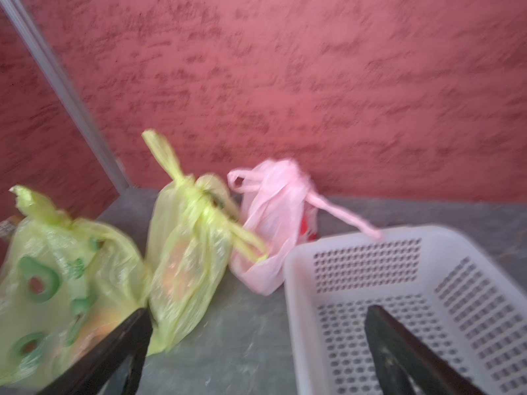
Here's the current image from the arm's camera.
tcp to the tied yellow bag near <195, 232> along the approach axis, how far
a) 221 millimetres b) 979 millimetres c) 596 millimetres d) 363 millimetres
a)

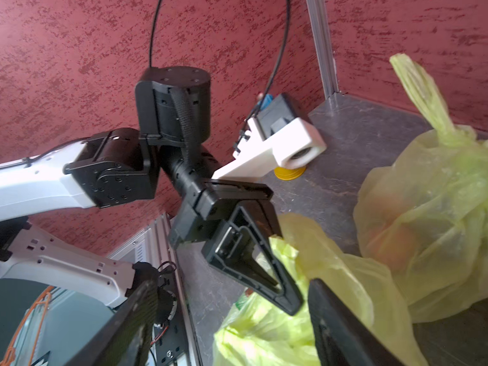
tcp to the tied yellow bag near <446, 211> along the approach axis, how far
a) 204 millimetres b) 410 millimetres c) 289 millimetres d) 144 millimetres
d)

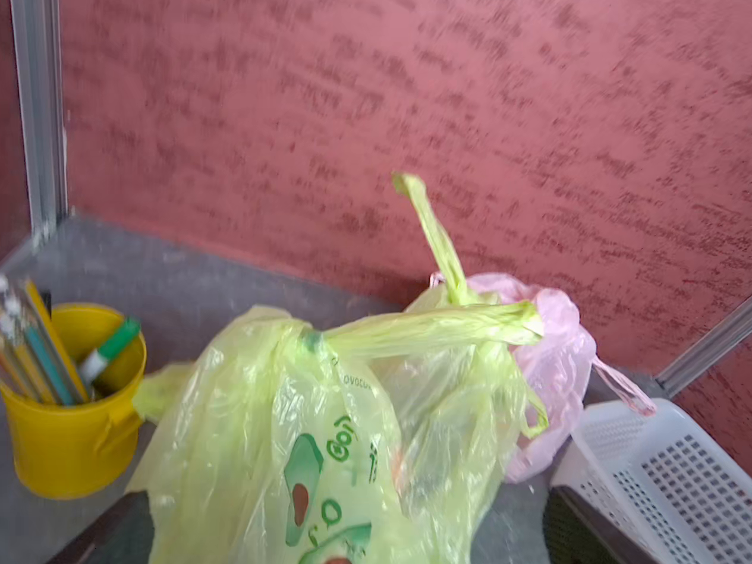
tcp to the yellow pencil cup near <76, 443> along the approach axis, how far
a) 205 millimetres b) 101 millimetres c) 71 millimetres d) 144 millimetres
d)

